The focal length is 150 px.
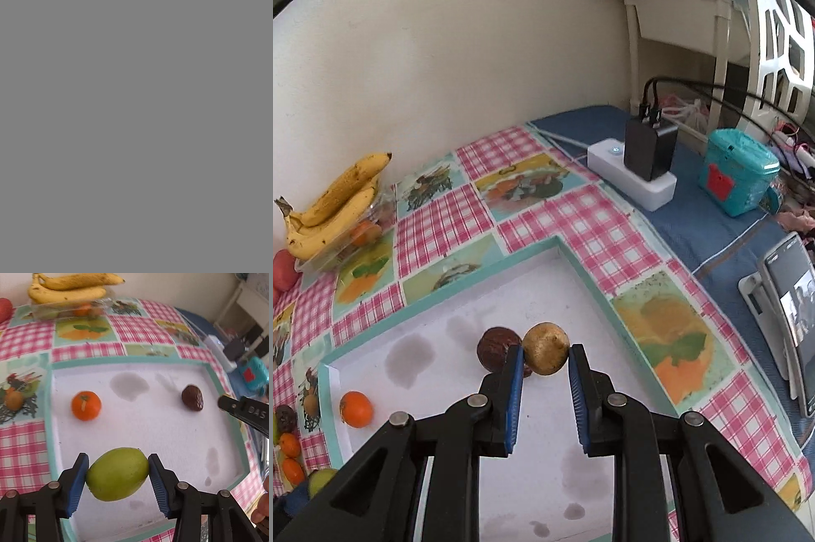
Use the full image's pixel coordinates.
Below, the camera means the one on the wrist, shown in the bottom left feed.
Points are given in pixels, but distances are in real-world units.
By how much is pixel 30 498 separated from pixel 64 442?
10.9cm

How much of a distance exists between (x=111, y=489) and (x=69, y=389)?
5.95 inches

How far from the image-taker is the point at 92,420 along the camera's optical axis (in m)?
0.18

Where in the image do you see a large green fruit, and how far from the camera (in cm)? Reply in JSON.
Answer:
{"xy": [117, 474], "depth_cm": 8.9}

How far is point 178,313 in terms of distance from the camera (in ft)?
1.38

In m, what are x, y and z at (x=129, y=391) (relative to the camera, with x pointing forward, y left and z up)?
(0.219, 0.007, 0.023)

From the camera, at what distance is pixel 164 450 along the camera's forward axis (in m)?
0.19

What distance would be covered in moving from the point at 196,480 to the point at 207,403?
0.14 m

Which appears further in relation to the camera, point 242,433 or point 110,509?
point 242,433

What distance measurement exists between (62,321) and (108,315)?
0.11 metres

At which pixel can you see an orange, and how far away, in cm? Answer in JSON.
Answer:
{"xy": [86, 405], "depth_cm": 15.7}

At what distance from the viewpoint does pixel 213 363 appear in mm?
325

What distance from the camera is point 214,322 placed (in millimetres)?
539

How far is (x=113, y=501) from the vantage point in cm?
14.7

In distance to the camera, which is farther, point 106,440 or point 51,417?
point 106,440

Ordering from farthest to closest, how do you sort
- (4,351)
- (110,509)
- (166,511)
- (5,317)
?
(5,317) → (4,351) → (110,509) → (166,511)

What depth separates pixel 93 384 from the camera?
20.6cm

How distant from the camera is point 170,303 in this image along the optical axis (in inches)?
17.28

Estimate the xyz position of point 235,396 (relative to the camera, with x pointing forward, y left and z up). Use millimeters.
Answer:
(314, -257, 32)

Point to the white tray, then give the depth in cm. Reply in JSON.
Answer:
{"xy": [162, 440], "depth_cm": 20.0}
